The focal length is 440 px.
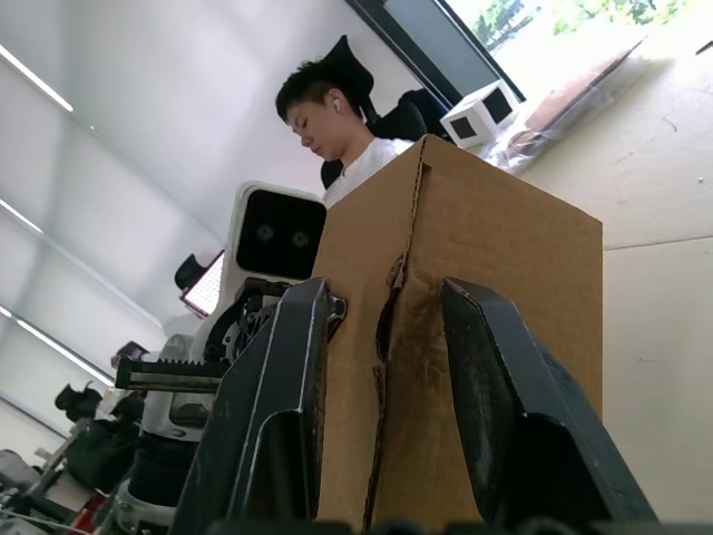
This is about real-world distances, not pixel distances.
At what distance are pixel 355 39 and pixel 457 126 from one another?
50.7cm

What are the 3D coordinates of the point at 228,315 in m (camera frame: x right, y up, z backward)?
(-0.058, -0.024, -0.200)

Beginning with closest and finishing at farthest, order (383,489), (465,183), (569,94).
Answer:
(383,489), (465,183), (569,94)

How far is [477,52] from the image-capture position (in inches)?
41.41

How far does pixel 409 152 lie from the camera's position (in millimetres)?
113

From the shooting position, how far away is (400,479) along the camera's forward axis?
8.9cm

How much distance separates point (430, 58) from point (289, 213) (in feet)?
3.01

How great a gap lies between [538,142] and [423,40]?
2.020 feet

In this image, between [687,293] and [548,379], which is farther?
[687,293]

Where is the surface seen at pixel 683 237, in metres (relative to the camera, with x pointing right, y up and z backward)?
(0.207, 0.015, -0.274)

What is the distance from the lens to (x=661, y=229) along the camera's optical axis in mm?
294

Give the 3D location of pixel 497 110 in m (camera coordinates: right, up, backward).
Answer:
(0.220, 0.236, -0.682)

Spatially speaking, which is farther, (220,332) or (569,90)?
(569,90)

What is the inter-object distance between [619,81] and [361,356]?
51.5 centimetres

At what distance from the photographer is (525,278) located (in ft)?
0.38

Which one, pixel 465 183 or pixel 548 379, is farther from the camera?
pixel 465 183

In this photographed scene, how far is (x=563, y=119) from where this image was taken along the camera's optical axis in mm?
509

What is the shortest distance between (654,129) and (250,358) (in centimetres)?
43.2

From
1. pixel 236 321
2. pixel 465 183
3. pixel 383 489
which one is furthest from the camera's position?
pixel 236 321

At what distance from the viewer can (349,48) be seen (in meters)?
1.09

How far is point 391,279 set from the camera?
0.329 ft

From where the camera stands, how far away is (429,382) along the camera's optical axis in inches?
3.83

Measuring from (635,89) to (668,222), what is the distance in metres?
0.22
